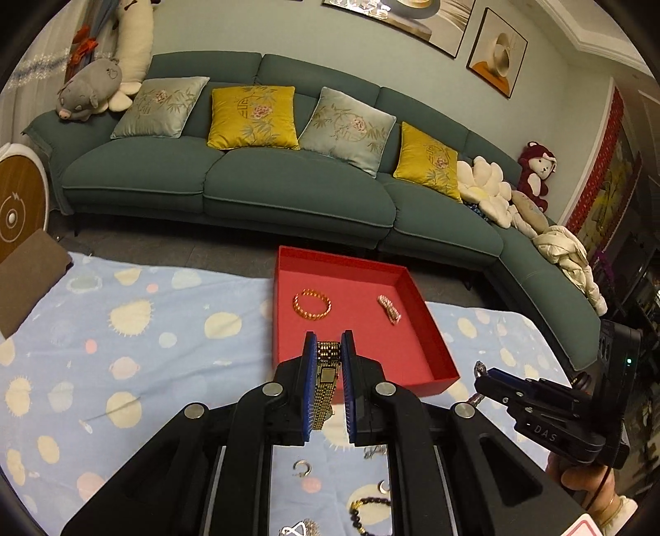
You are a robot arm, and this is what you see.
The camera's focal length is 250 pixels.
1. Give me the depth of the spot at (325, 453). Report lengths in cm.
The depth is 22.3 cm.
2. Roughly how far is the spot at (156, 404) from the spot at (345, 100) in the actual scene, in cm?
Somewhere around 134.7 cm.
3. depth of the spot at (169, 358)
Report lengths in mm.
It's roughly 244 mm from the lens.
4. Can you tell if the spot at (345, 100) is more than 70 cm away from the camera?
yes
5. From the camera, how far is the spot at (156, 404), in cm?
Maybe 20.0 cm.
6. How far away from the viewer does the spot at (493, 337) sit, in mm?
The depth is 461 mm.
